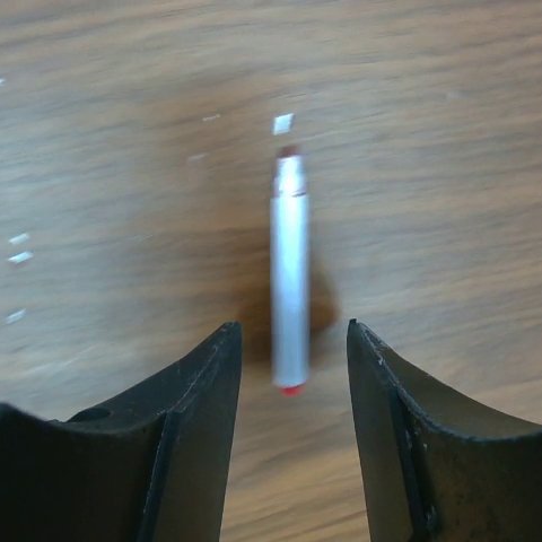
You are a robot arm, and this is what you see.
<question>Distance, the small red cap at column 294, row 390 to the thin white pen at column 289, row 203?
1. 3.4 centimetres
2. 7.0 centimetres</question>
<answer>2</answer>
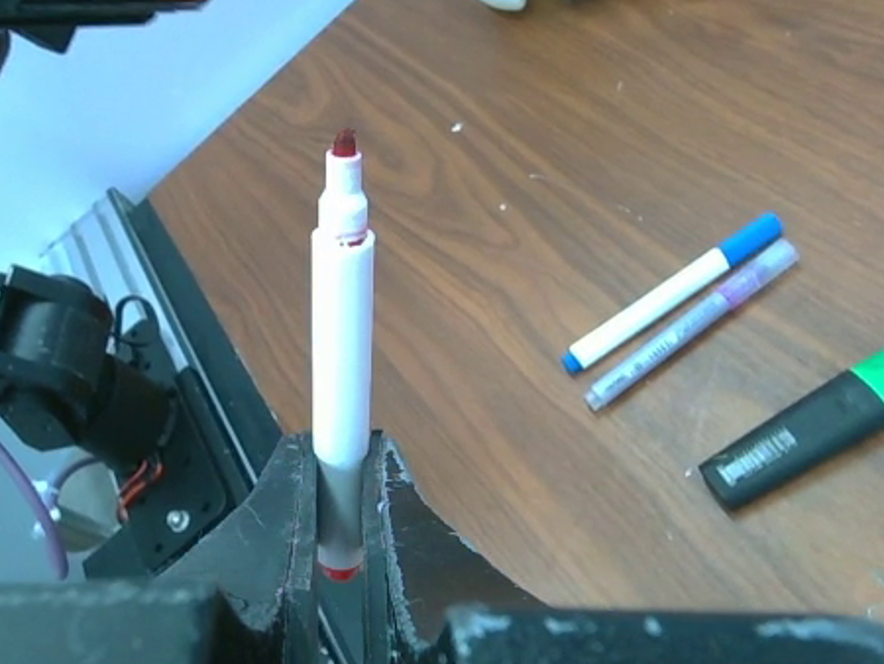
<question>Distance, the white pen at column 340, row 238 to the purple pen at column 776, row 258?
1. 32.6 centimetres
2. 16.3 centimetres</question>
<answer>1</answer>
